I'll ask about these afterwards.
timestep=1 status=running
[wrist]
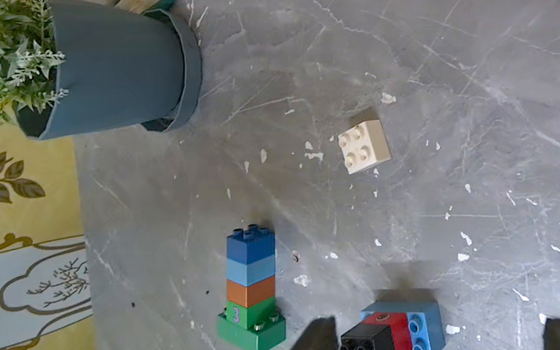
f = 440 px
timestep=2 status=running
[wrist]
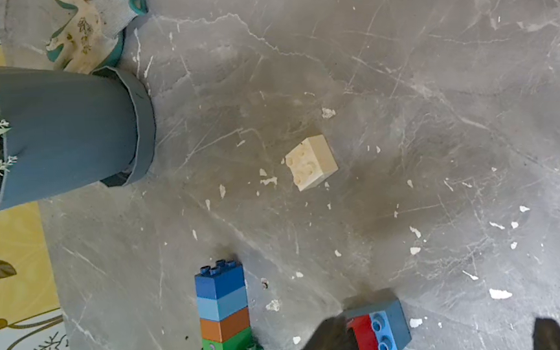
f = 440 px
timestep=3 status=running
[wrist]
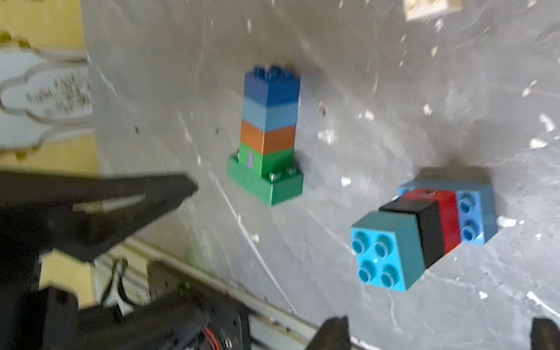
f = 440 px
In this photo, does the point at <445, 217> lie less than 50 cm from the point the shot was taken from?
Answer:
yes
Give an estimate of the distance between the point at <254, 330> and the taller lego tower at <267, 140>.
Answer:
It comes to 21.3 cm.
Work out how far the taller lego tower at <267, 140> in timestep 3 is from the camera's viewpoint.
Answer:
Somewhere near 38.6 cm.
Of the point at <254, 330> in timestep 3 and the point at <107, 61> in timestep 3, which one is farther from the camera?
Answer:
The point at <107, 61> in timestep 3, I'd say.
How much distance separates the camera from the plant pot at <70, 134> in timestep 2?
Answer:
Looks like 53.4 cm.
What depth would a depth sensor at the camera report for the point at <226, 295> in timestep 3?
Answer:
The camera is 54.0 cm from the point at <226, 295> in timestep 3.
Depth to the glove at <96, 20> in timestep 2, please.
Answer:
About 60.7 cm from the camera.
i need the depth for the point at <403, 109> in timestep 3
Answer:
Roughly 30.2 cm.
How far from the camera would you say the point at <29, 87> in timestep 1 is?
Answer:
47.2 cm, roughly.
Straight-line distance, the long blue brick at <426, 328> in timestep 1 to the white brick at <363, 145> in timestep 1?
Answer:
Approximately 13.6 cm.
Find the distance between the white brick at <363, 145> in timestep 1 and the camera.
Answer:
I'd say 35.1 cm.
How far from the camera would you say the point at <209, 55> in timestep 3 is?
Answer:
47.9 cm from the camera.
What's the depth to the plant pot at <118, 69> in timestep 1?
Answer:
Maybe 49.6 cm.
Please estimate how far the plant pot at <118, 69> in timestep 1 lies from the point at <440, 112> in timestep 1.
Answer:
It comes to 33.1 cm.
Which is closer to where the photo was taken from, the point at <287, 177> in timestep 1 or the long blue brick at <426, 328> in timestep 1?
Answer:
Looks like the long blue brick at <426, 328> in timestep 1.
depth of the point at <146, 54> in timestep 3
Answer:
Roughly 58.0 cm from the viewpoint.
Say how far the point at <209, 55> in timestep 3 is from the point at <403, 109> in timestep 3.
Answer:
Around 24.5 cm, point to point.
